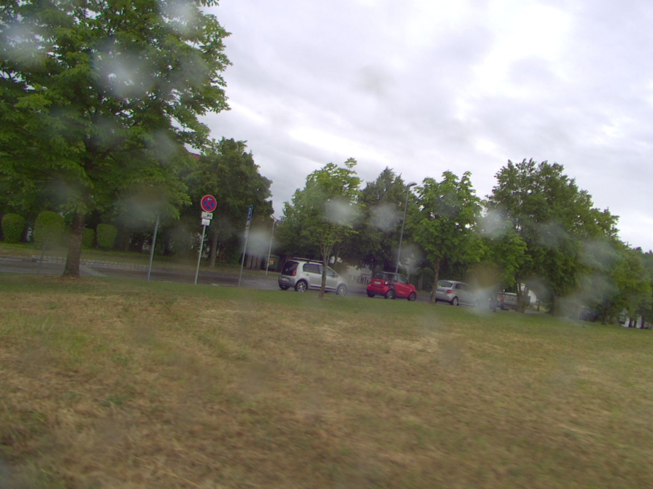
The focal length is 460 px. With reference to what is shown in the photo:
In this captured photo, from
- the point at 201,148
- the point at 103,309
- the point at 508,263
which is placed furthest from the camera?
the point at 508,263

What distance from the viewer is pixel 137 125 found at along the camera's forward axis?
12253 millimetres

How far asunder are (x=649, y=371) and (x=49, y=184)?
17.0m

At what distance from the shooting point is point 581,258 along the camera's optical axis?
28.5 metres

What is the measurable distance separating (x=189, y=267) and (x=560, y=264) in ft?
72.6

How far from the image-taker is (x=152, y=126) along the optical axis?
1210cm

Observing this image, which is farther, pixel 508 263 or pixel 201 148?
pixel 508 263

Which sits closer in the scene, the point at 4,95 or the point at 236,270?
the point at 4,95

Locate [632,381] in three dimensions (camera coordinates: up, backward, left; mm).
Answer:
(-2595, -8509, -6026)

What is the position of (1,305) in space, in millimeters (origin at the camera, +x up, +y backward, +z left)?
(-974, -8037, 5314)

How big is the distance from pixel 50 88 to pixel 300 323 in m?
7.23

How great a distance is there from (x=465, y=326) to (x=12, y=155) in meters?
13.1

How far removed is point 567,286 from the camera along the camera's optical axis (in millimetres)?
28694

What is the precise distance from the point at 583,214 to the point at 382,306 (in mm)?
20771

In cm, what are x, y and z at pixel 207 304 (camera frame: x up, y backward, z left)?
(-130, -1047, 263)

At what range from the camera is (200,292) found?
13.9 metres

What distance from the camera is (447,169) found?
24.6 m

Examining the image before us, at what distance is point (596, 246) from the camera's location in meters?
31.1

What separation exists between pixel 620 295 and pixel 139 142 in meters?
37.7

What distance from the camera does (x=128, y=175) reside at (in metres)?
11.9

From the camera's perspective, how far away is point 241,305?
11.3m

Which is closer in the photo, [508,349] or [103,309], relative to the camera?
[103,309]

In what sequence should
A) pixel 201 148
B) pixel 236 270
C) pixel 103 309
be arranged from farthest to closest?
pixel 236 270
pixel 201 148
pixel 103 309
